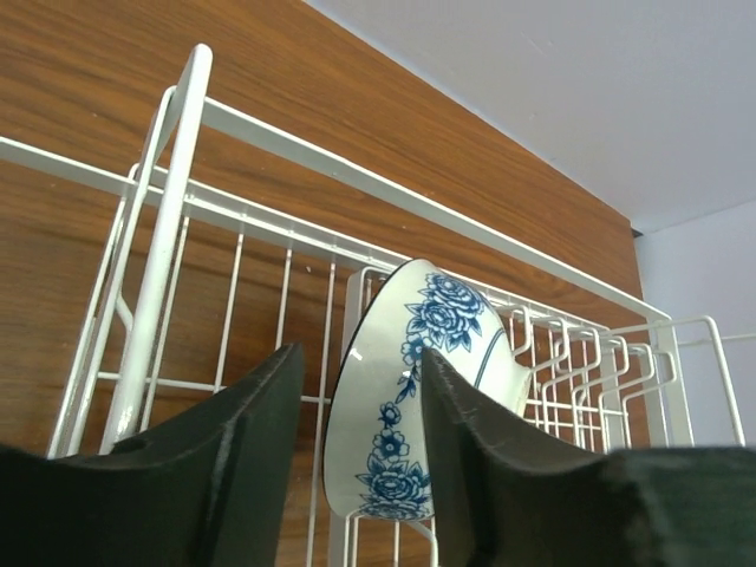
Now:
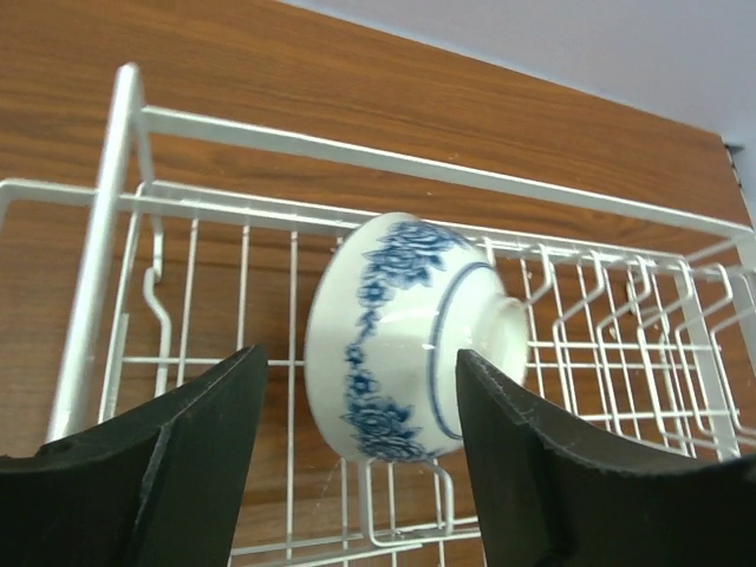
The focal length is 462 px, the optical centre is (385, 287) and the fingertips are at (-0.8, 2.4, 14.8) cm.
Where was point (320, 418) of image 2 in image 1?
[329, 472]
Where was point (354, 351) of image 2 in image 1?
[391, 410]
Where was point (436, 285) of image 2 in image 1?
[475, 350]
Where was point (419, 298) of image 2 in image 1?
[461, 362]
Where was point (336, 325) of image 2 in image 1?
[372, 377]
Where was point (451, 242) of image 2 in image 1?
[482, 305]
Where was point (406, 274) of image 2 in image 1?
[451, 336]
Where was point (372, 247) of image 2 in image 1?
[415, 299]
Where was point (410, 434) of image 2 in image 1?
[424, 499]
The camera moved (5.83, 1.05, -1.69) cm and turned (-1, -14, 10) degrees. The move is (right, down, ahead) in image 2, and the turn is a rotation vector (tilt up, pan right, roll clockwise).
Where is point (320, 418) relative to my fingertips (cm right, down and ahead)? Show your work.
Same point in image 1: (329, 472)
Lens distortion: small
With the camera's turn undone = (329, 472) rotated by (1, 14, -10) degrees = (474, 461)
Disparity in x = 474 − 320 = 154 px
Pixels from centre = 474 − 385 = 89 px
Depth = (focal length × move right − pixels from centre × move ahead) / disparity = (462 × 5.83 − 89 × (-1.69)) / 154 = (2693.46 − (-150.41)) / 154 = 2843.87 / 154 = 18.5 cm
Right of the camera = (x − centre x) × depth / focal length = (320 − 385) × 18.5 / 462 = -2.6 cm
Down from the camera = (y − centre y) × depth / focal length = (418 − 287) × 18.5 / 462 = 5.2 cm
Offset = (right, down, depth) − fingertips = (-2.6, 5.2, 18.5) − (-0.8, 2.4, 14.8) = (-1.8, 2.8, 3.7) cm
Is that point where the fingertips would close? no
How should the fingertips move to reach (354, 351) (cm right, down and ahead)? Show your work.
Same point in image 1: (391, 410)
Lens distortion: small
With the camera's turn undone = (391, 410) rotated by (1, 14, -10) degrees = (527, 393)
Disparity in x = 527 − 354 = 173 px
Pixels from centre = 527 − 385 = 142 px
Depth = (focal length × move right − pixels from centre × move ahead) / disparity = (462 × 5.83 − 142 × (-1.69)) / 173 = (2693.46 − (-239.98)) / 173 = 2933.44 / 173 = 17.0 cm
Right of the camera = (x − centre x) × depth / focal length = (354 − 385) × 17.0 / 462 = -1.1 cm
Down from the camera = (y − centre y) × depth / focal length = (351 − 287) × 17.0 / 462 = 2.4 cm
Offset = (right, down, depth) − fingertips = (-1.1, 2.4, 17.0) − (-0.8, 2.4, 14.8) = (-0.3, 0.0, 2.2) cm
Is that point where the fingertips would close? maybe
